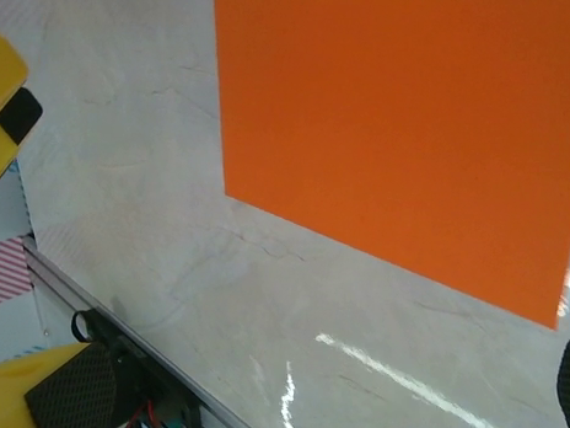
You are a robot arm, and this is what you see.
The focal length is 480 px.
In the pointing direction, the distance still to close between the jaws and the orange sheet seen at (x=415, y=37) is 0.116 meters.
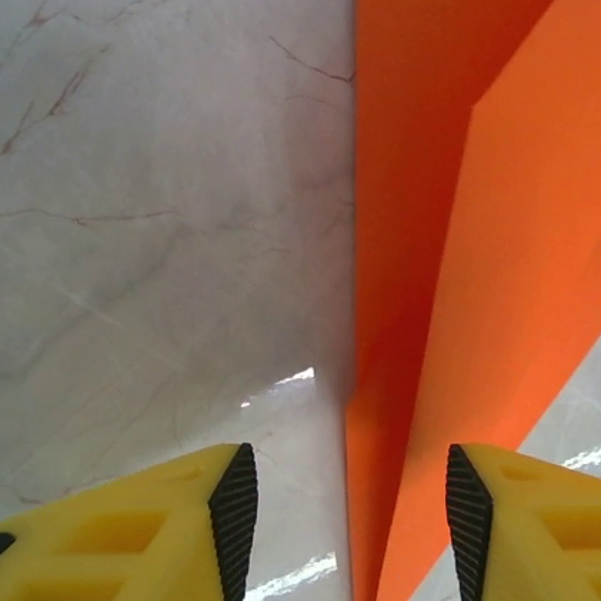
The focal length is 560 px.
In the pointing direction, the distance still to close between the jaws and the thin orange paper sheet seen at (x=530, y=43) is 0.052 meters.
